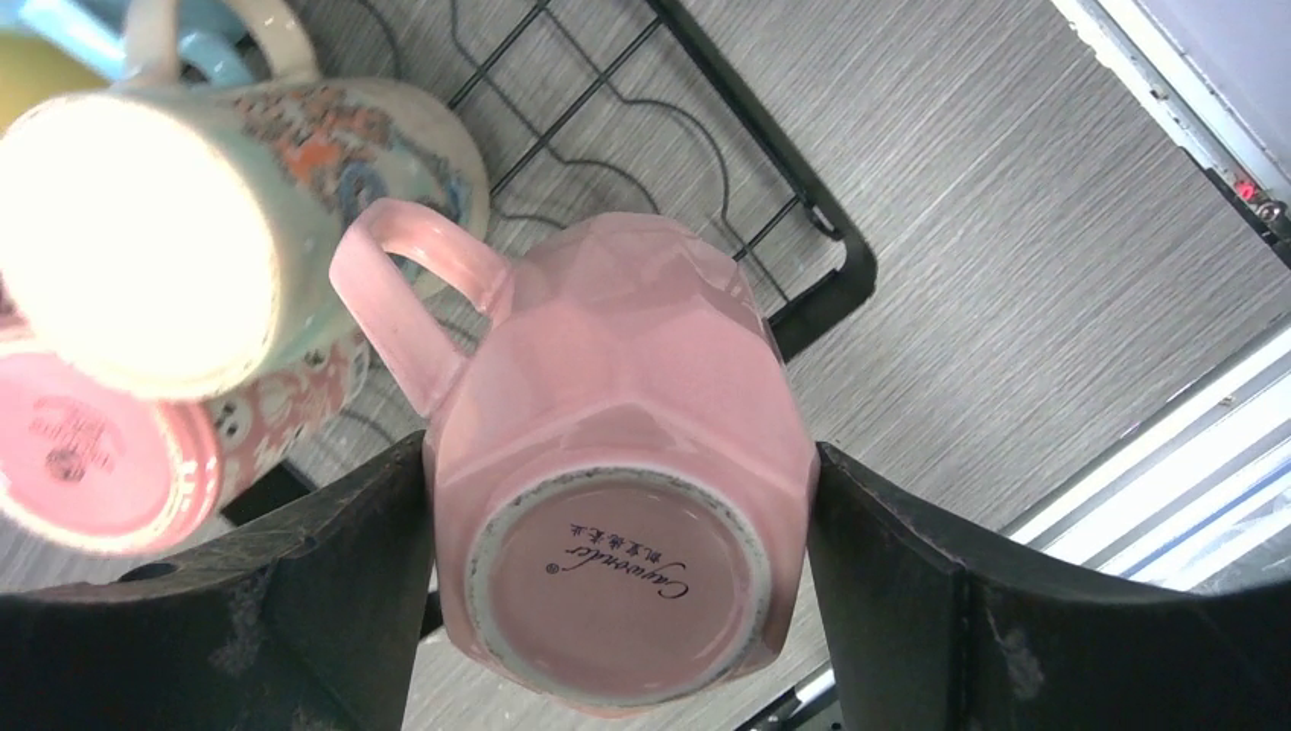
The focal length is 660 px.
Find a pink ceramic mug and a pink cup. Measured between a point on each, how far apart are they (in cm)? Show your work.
Pink ceramic mug: pixel (620, 453), depth ≈ 9.7 cm
Pink cup: pixel (122, 468), depth ≈ 20.4 cm
Gap in the image plane ≈ 16.0 cm
Depth gap = 20.4 - 9.7 = 10.7 cm
Distance = sqrt(gap in the image plane^2 + depth gap^2) = sqrt(16.0^2 + 10.7^2) = 19.2 cm
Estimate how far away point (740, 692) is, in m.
0.395
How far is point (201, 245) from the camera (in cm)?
15.1
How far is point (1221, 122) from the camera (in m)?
0.308
